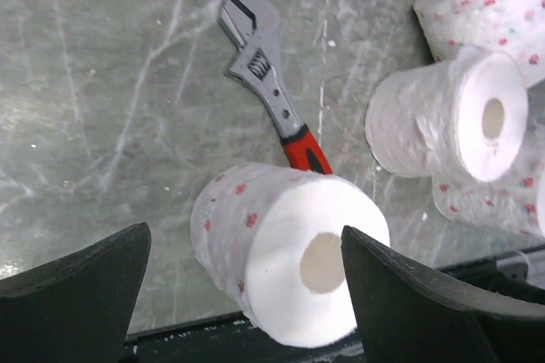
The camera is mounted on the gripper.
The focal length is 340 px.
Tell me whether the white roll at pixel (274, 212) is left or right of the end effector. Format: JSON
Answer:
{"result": "right"}
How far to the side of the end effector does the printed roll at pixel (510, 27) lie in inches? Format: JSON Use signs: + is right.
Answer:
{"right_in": 9.2}
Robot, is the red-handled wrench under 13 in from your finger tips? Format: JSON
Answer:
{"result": true}
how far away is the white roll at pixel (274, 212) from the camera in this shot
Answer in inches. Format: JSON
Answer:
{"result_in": 7.4}
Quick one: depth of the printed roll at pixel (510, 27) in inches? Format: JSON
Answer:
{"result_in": 12.1}
